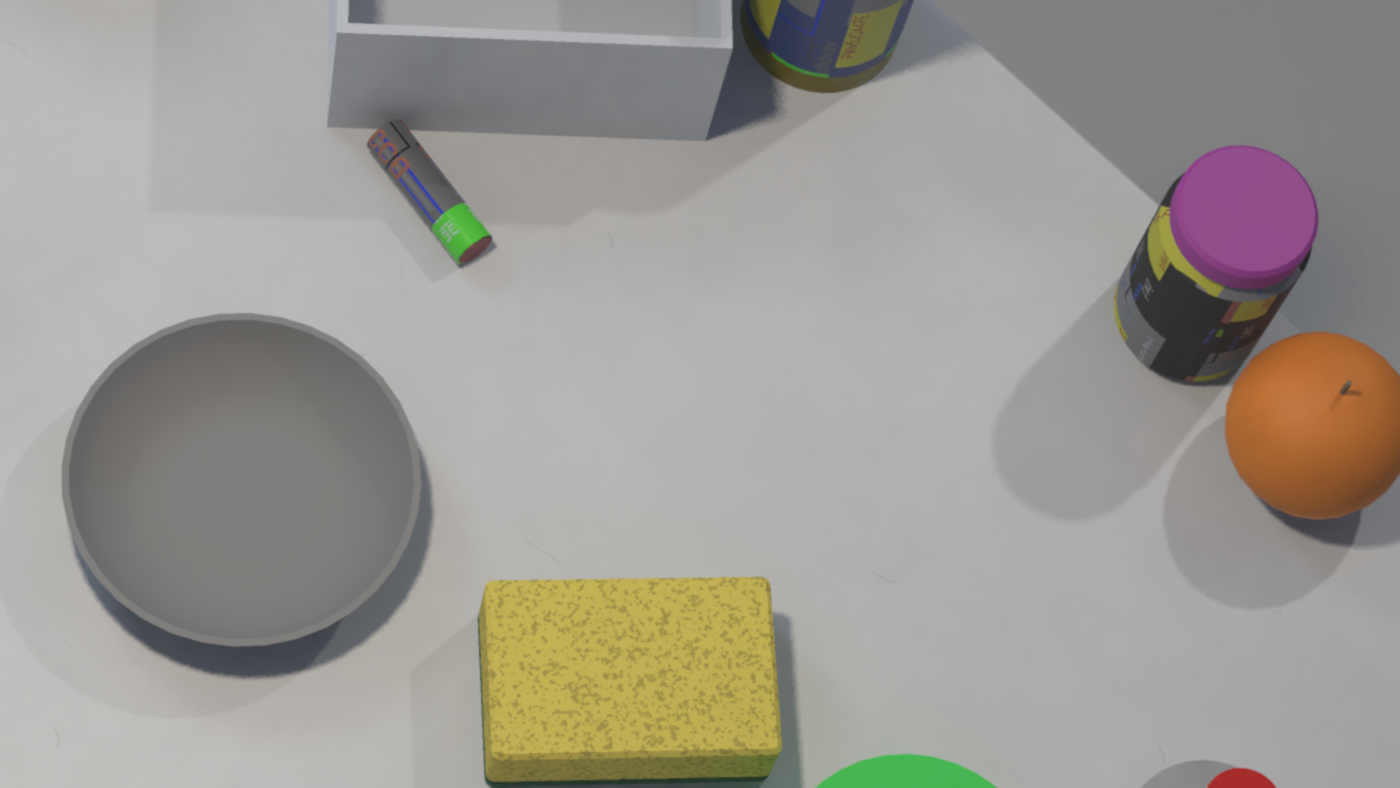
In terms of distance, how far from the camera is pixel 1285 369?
5.490 ft

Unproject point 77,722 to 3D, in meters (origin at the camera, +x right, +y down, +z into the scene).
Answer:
(-0.245, 0.129, 1.618)

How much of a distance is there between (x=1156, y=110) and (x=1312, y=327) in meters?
0.171

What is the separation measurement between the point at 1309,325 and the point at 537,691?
3.435 ft

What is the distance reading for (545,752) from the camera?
1598 mm

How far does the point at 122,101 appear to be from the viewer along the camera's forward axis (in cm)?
172.4

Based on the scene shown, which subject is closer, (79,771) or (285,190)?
(79,771)

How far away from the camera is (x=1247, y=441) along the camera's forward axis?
66.07 inches

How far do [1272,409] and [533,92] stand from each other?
33.1 cm

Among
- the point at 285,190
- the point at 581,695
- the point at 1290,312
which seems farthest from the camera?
the point at 1290,312

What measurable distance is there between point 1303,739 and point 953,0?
100.0 centimetres

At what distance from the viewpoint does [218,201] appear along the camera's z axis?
5.616 ft

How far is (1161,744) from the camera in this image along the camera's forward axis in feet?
5.491

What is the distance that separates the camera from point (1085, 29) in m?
2.604

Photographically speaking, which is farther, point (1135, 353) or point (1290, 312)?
point (1290, 312)

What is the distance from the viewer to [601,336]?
1.711m

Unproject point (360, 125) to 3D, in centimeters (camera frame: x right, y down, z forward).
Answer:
(-14.3, -11.3, 173.1)

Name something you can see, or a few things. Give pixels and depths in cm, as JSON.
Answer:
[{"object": "battery", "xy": [429, 191], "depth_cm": 170.6}, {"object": "bowl", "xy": [241, 479], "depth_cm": 166.2}]
